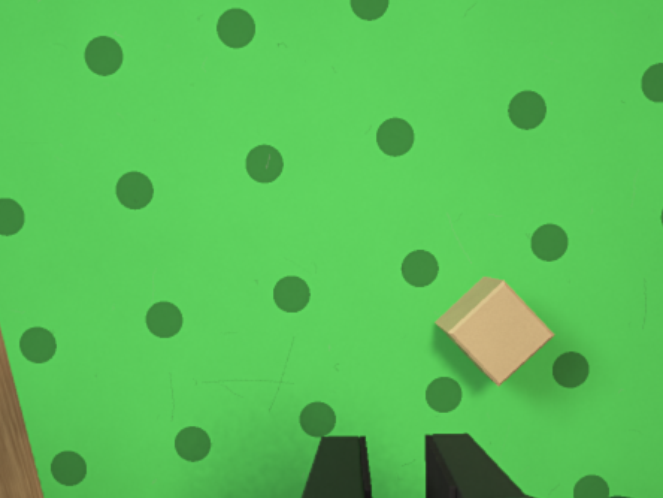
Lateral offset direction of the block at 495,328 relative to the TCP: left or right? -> right
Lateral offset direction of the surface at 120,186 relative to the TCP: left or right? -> left
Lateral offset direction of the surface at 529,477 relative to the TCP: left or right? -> right
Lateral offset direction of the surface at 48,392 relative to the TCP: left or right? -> left
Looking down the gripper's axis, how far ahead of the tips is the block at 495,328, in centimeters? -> 9
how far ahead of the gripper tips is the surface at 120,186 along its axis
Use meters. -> 0.12
